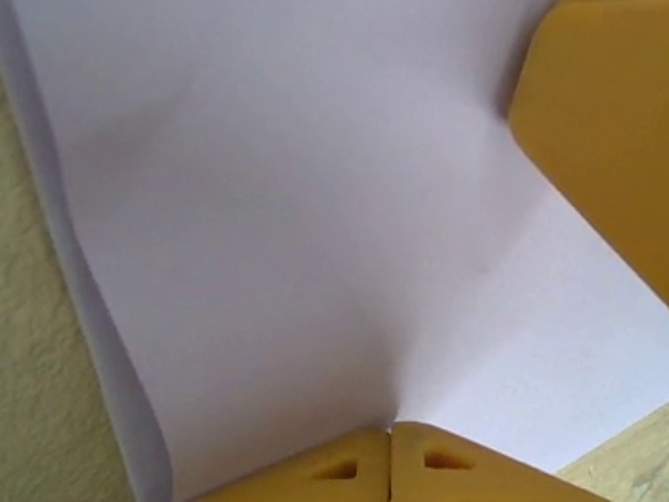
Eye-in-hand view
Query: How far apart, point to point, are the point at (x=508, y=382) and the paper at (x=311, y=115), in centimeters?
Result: Approximately 5.7cm.
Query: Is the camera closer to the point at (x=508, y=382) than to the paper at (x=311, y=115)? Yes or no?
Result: no
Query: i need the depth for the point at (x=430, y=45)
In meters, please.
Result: About 0.071m from the camera.
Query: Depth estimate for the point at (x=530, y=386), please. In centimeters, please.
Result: Somewhere near 11.1cm.
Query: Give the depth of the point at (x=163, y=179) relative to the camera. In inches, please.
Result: Roughly 2.5in from the viewpoint.
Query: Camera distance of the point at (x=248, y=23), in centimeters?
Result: It's about 6.0cm away.
